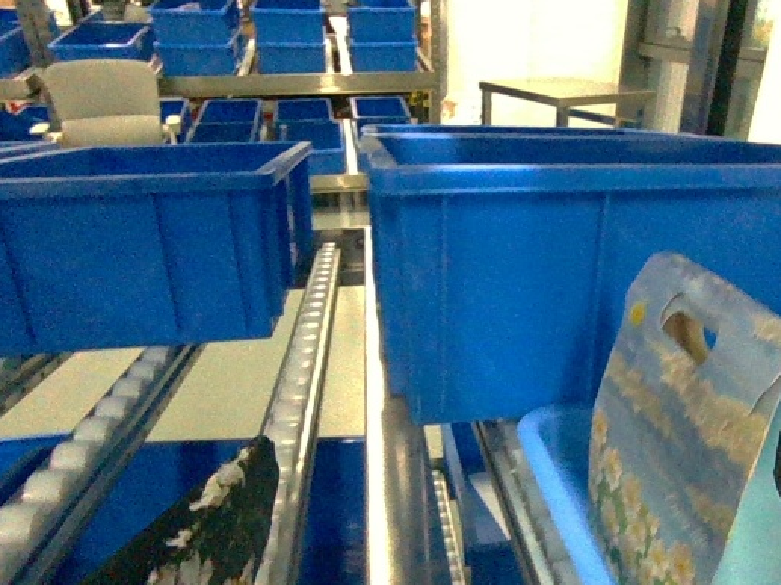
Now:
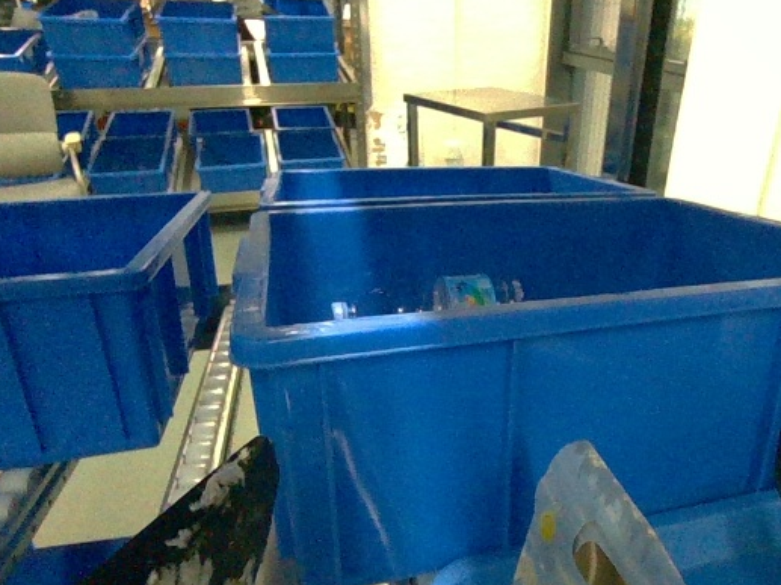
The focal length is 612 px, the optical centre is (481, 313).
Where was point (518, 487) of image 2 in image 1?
[602, 340]
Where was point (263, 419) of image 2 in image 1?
[392, 248]
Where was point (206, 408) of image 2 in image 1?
[307, 318]
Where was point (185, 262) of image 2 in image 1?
[288, 198]
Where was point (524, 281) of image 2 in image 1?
hidden
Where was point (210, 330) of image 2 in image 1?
[306, 265]
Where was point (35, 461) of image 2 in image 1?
[171, 340]
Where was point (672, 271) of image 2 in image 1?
hidden
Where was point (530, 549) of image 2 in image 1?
[620, 344]
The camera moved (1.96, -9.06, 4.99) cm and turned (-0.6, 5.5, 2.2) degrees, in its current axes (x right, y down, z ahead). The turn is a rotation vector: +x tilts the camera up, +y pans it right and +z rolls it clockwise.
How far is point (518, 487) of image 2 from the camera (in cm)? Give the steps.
Same point in image 1: (602, 340)
Lens distortion: small
Without the rotation = (602, 340) rotated by (0.6, -5.5, -2.2) degrees = (543, 330)
Disparity in y = 330 - 487 = -157 px
Pixels from centre = 330 - 313 = 17 px
Depth = (focal length · move down - pixels from centre · move ahead) / disparity = (612 · (-9.06) - 17 · 4.99) / (-157) = (-5544.72 - 84.83) / (-157) = -5629.55 / (-157) = 35.9 cm
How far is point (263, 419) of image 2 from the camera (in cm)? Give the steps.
Same point in image 1: (392, 248)
Lens distortion: small
Without the rotation = (392, 248) rotated by (0.6, -5.5, -2.2) degrees = (328, 245)
Disparity in y = 245 - 419 = -174 px
Pixels from centre = 245 - 313 = -68 px
Depth = (focal length · move down - pixels from centre · move ahead) / disparity = (612 · (-9.06) - (-68) · 4.99) / (-174) = (-5544.72 - (-339.32)) / (-174) = -5205.4 / (-174) = 29.9 cm
